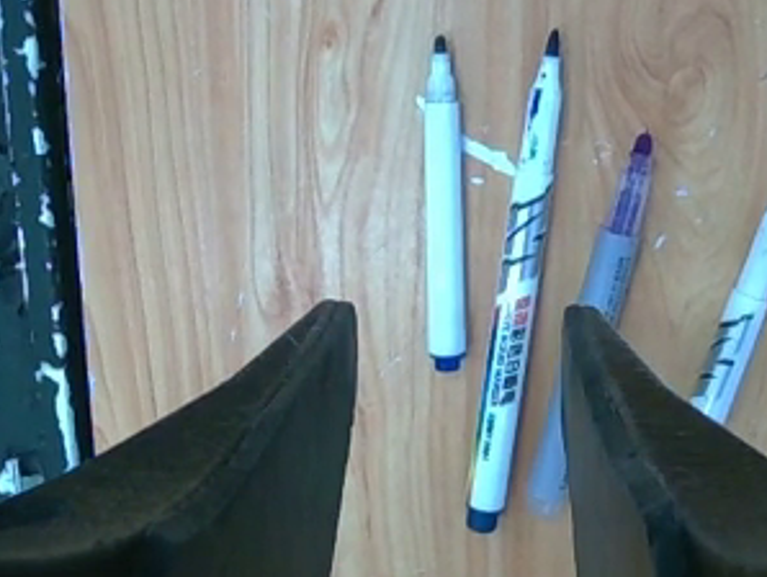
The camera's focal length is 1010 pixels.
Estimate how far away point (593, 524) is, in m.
0.099
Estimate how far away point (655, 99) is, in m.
0.254
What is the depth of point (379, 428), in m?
0.279
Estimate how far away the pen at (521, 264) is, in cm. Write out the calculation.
Physical size ≈ 13.4 cm
Opposite edges: (482, 532), (555, 33)
Apparent size = sqrt((555 - 482)^2 + (532 - 33)^2) = 504 px
Distance from the camera = focal length * physical size / apparent size = 1010 * 13.4 / 504 = 26.9 cm
